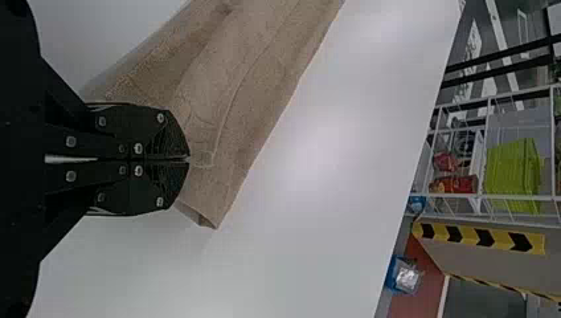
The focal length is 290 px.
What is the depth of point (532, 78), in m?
6.198
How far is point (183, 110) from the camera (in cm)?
26.6
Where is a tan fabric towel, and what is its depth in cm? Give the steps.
Position in the image: (217, 68)
Endpoints: (145, 42), (278, 116)
Span in pixels = sqrt((278 - 145)^2 + (116 - 42)^2) = 152 px
Physical span: about 15.6 cm
Depth = focal length * physical span / span in pixels = 290 * 15.6 / 152 = 29.8 cm
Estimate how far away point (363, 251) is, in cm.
46.7
